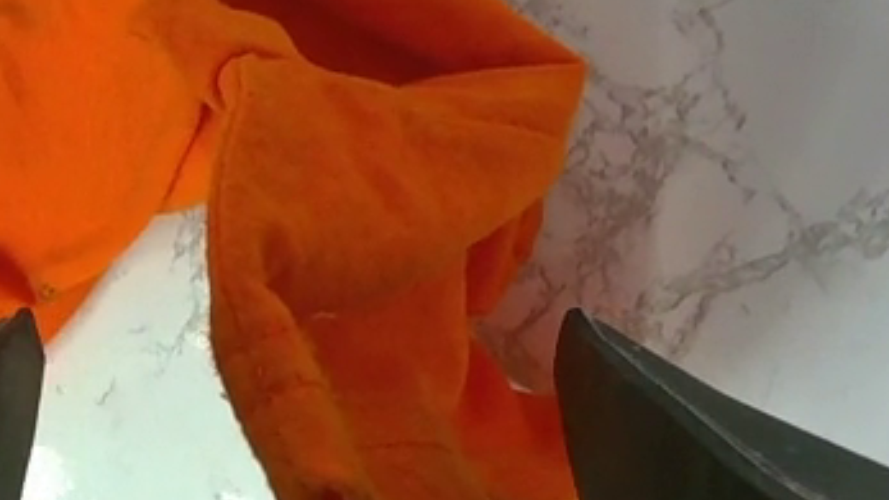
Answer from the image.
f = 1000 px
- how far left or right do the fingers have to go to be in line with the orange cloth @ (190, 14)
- 0.015 meters left
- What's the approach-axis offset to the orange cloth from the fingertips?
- 0.037 meters
